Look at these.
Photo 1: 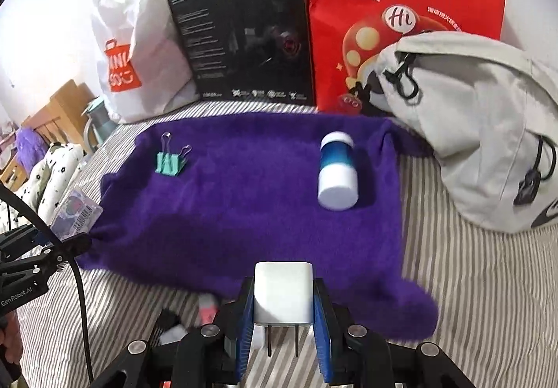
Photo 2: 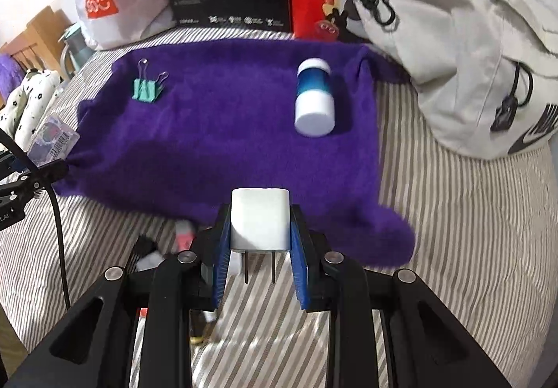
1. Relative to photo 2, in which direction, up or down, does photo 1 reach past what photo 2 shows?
Up
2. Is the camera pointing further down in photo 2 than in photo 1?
Yes
